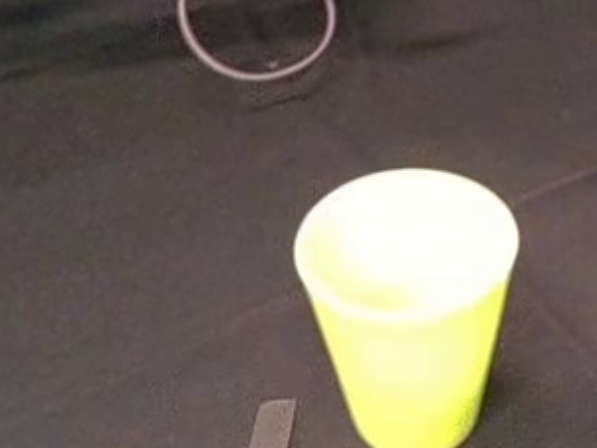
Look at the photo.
How much is the width of the yellow-green cup near column 405, row 254 in cm? Round it.
6
Where along the depth axis is the yellow-green cup near column 405, row 254, counting from the camera in cm? Round it.
26
Check the length of the yellow-green cup near column 405, row 254. Use cm. Round it.
9
